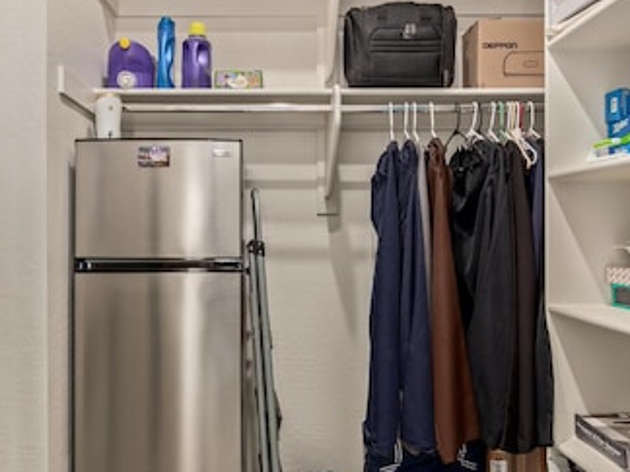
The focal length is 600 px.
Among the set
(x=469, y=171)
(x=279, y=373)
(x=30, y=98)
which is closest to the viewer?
(x=30, y=98)

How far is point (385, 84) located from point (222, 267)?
2.99 ft

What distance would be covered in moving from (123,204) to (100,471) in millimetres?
874

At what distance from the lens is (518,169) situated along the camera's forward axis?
6.70 feet

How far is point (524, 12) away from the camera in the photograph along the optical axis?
2583 mm

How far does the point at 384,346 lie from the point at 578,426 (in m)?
0.63

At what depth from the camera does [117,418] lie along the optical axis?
1.91m

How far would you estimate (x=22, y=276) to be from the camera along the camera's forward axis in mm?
1755

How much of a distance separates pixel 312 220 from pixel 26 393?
4.31 ft

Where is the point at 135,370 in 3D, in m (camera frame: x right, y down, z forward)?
(-0.59, 0.44, 1.91)

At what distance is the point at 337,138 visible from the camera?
2.31 meters

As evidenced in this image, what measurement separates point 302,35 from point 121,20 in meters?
0.78

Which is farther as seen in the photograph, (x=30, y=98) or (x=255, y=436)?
(x=255, y=436)

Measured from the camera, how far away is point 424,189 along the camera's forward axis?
2.05 metres

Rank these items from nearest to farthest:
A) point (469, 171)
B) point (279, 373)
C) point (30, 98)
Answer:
point (30, 98) < point (469, 171) < point (279, 373)

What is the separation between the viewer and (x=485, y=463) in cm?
240

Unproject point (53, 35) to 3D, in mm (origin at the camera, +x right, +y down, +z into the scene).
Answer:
(-818, -624, 1795)

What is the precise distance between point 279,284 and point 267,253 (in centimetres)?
14

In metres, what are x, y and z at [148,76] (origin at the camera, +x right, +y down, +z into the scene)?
(-0.65, -0.62, 2.27)

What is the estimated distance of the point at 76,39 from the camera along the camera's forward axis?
2007mm

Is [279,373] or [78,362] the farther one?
[279,373]

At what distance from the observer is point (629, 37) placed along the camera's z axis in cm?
190

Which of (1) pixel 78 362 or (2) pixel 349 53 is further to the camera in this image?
(2) pixel 349 53
